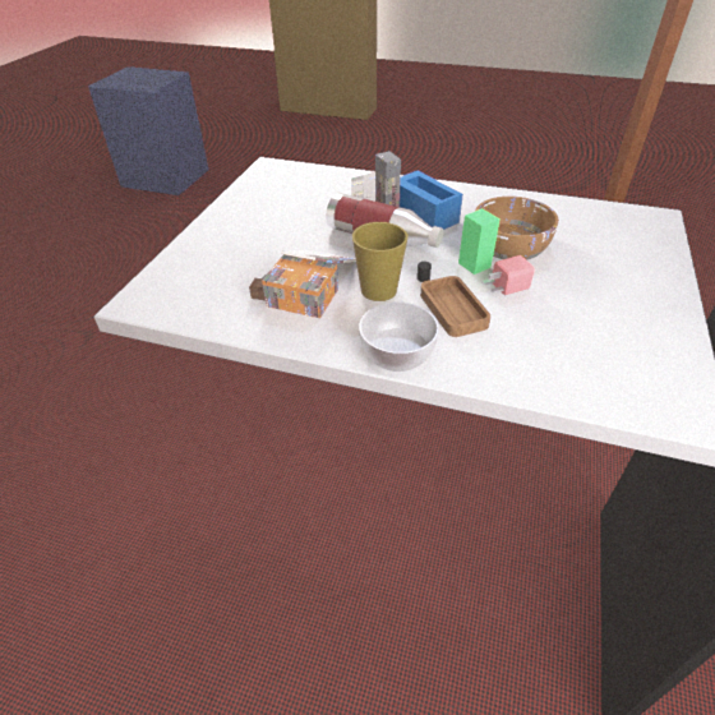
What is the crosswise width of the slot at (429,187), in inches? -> 1.2
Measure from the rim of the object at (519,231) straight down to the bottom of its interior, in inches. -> 1.7
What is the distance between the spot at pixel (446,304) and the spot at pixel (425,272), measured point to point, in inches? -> 2.5
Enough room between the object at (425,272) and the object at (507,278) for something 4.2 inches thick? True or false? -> false
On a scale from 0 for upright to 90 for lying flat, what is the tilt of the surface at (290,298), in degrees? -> 0
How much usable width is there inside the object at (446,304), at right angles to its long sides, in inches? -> 2.0
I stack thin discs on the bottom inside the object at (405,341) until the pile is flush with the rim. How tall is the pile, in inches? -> 1.4
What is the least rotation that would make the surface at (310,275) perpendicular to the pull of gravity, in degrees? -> 0
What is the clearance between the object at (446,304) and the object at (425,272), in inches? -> 0.7
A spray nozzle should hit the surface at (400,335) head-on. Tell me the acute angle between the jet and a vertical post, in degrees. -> 1
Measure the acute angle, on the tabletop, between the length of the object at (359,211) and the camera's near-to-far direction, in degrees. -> 60
